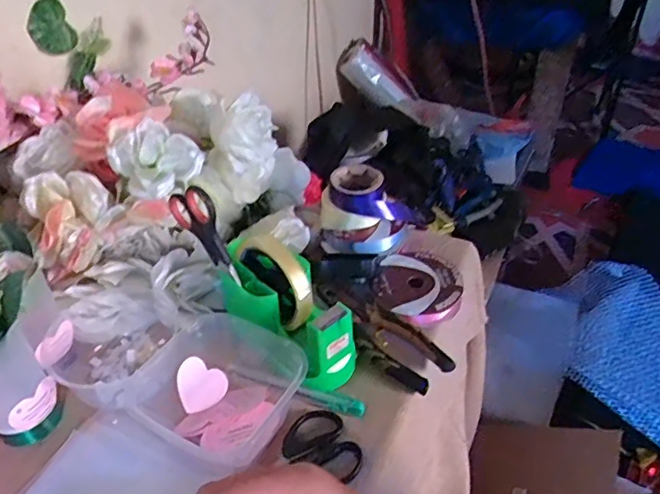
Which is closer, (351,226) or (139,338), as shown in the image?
(139,338)

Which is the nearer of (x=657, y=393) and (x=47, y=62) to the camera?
(x=47, y=62)

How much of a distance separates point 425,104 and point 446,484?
974 mm

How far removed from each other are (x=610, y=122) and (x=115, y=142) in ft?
7.07

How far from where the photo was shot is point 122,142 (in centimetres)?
51.9

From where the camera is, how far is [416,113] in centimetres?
130.3

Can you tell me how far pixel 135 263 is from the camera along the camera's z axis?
55.1 centimetres

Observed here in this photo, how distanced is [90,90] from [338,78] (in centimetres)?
96.9

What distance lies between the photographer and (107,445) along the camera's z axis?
1.436 feet

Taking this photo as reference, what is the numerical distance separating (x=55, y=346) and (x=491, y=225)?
831 millimetres

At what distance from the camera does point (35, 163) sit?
0.55 meters

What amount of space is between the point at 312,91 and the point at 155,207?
33.83 inches

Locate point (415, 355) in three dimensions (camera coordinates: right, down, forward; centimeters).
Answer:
(8.2, 10.4, 51.9)

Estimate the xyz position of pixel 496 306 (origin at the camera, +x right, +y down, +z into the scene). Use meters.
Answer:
(0.368, 0.132, 1.204)

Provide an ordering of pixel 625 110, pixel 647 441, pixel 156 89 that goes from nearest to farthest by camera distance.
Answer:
pixel 156 89, pixel 647 441, pixel 625 110

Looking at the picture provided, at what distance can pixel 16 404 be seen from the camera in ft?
1.41

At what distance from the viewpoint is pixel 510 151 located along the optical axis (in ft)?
4.29

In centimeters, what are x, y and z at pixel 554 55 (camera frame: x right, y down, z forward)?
(71.1, -60.9, 172.0)

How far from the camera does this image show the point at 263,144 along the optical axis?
0.59 meters

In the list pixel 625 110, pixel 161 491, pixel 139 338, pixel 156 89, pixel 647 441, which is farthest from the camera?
pixel 625 110

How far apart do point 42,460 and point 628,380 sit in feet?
3.31

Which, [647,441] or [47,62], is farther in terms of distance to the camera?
[647,441]

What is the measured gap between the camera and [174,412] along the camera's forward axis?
0.47m
